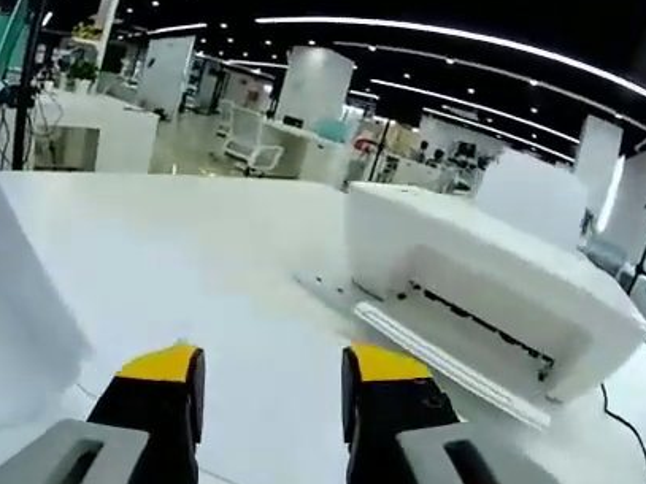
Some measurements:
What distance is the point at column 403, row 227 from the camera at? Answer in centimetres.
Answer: Seen from the camera, the point at column 403, row 227 lies at a depth of 37.9 cm.
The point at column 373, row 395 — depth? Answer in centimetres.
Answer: The distance between the camera and the point at column 373, row 395 comes out to 8.3 cm.
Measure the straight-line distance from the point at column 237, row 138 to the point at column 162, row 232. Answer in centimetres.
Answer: The distance from the point at column 237, row 138 to the point at column 162, row 232 is 320.6 cm.
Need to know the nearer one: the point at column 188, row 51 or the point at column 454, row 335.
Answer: Of the point at column 188, row 51 and the point at column 454, row 335, the one in front from the camera's view is the point at column 454, row 335.
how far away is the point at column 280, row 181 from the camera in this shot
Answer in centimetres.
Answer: The point at column 280, row 181 lies at roughly 97.1 cm from the camera.
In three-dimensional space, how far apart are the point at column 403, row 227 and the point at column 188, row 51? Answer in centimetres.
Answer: The distance of the point at column 403, row 227 from the point at column 188, row 51 is about 238.3 cm.
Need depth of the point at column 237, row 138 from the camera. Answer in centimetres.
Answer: Looking through the camera, the point at column 237, row 138 is about 338.4 cm away.
